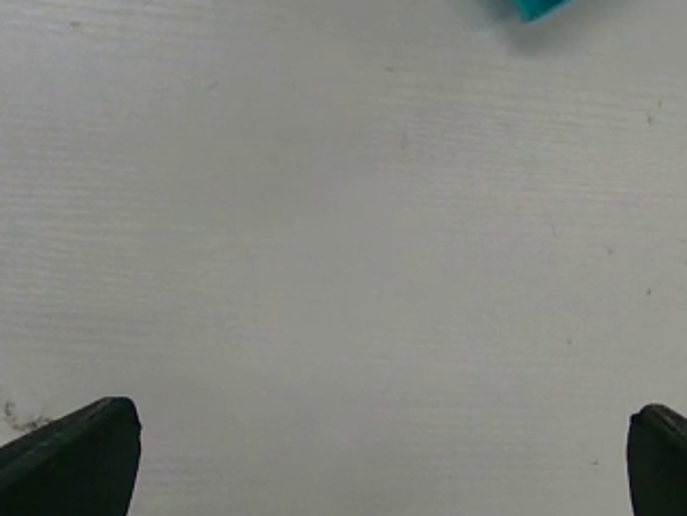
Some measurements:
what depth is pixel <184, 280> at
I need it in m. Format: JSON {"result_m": 0.286}
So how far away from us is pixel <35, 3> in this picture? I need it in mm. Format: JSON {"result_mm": 268}
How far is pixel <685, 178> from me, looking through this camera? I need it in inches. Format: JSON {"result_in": 12.8}
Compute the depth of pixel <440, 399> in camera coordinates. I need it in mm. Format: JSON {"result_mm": 311}
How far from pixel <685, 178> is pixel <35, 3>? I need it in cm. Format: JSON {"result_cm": 24.1}
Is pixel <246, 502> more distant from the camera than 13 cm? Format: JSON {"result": true}
